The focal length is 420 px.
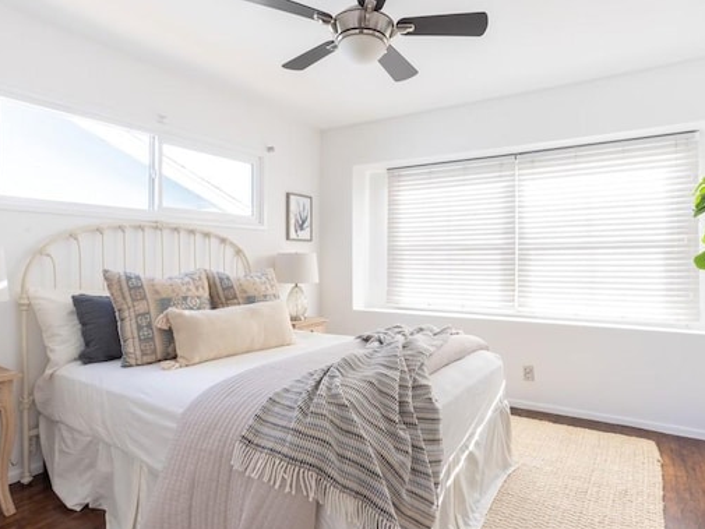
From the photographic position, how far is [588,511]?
6.43 ft

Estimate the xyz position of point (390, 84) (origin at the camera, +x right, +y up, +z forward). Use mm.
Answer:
(298, 1399, 3267)

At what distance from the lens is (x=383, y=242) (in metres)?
4.44

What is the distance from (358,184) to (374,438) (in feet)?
11.1

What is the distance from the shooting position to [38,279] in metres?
2.49

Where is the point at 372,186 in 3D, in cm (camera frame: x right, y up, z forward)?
(22, 83, 449)

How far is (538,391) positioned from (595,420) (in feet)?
1.45

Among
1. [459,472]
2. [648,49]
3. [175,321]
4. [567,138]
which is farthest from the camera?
[567,138]

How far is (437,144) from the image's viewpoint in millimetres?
3810

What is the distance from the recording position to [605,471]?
2338 mm

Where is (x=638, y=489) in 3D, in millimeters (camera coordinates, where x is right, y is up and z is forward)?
(1501, -1177, 2134)

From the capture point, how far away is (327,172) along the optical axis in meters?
4.48

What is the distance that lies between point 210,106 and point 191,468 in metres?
2.83

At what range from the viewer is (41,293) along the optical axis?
2365 mm

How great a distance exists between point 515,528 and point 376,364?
1.03 m

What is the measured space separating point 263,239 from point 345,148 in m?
1.31

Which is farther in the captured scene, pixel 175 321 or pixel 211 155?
pixel 211 155

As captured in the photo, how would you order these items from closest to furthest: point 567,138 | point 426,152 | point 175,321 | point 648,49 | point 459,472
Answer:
point 459,472, point 175,321, point 648,49, point 567,138, point 426,152

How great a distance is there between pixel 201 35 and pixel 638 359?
3.67 meters

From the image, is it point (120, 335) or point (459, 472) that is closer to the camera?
point (459, 472)

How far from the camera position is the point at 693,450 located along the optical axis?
8.52ft

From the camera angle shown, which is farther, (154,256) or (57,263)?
(154,256)

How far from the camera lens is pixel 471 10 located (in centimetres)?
228
